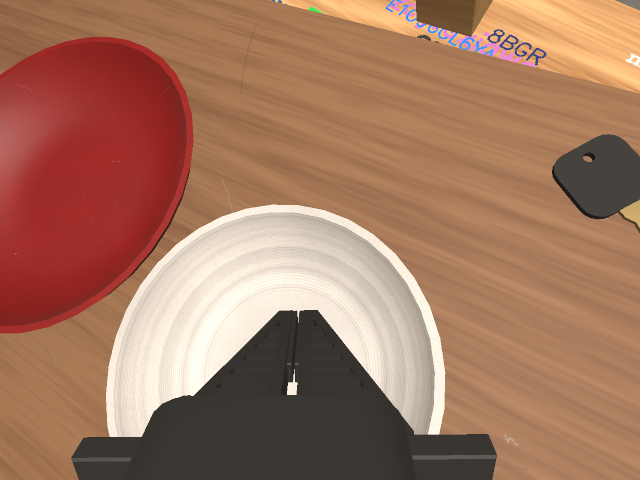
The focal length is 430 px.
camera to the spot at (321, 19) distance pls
The depth is 0.216 m.
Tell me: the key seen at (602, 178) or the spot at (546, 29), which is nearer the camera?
It's the key seen at (602, 178).
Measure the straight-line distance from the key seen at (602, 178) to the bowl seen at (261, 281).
roughly 0.134 m
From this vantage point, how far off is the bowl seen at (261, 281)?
0.174 m from the camera.
